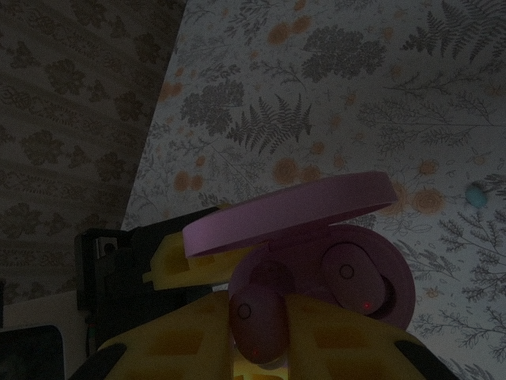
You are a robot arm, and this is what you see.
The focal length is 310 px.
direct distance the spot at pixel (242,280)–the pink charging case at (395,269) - 0.047 m.
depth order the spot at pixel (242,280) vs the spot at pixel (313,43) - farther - The spot at pixel (313,43).
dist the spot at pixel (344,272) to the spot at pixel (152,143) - 0.620 m.
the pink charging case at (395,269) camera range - 0.091 m.
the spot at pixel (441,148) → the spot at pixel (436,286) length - 0.151 m.
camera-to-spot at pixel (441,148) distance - 0.343 m.
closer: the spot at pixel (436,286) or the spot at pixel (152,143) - The spot at pixel (436,286).
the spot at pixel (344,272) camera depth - 0.089 m.
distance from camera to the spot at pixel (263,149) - 0.480 m.
